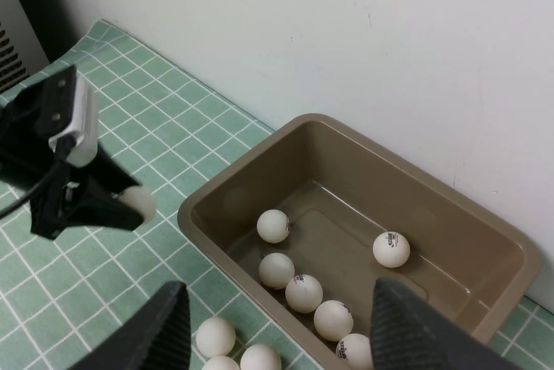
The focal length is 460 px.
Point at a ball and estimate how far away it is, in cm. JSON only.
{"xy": [391, 251], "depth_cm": 53.1}
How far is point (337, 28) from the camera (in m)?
0.48
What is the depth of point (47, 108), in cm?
35.9
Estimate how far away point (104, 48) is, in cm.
85.9
